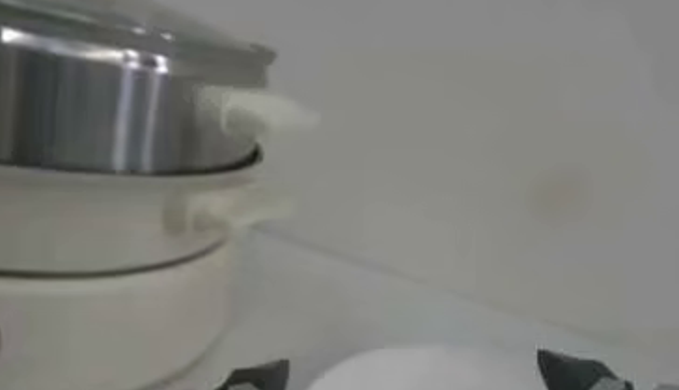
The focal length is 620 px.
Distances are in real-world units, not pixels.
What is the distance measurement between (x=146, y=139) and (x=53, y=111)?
4.6 cm

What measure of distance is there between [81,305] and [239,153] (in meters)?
0.128

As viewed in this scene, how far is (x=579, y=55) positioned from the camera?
1.993 ft

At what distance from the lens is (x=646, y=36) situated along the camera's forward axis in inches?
22.97

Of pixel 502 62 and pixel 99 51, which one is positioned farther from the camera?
pixel 502 62

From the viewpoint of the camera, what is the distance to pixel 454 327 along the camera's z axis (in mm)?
601

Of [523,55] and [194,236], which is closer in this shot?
[194,236]

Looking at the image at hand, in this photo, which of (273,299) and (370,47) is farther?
(370,47)

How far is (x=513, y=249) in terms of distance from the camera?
66.7cm

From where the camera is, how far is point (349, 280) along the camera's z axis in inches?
26.05

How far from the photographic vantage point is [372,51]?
26.78 inches

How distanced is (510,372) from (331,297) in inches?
7.69

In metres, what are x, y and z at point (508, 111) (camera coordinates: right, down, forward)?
(0.178, -0.088, 0.640)

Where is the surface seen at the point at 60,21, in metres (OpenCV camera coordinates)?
(-0.129, -0.080, 0.302)

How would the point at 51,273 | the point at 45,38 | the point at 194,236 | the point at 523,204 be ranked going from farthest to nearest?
the point at 523,204 → the point at 194,236 → the point at 51,273 → the point at 45,38

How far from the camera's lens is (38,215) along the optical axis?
1.057 ft

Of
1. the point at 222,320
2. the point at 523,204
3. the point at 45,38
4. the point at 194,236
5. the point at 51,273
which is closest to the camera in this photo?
the point at 45,38

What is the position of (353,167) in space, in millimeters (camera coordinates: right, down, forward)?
(18, -31, 709)

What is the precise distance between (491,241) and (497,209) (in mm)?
37

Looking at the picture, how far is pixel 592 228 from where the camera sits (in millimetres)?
635

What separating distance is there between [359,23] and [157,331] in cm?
42.1

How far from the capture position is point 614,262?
2.076ft
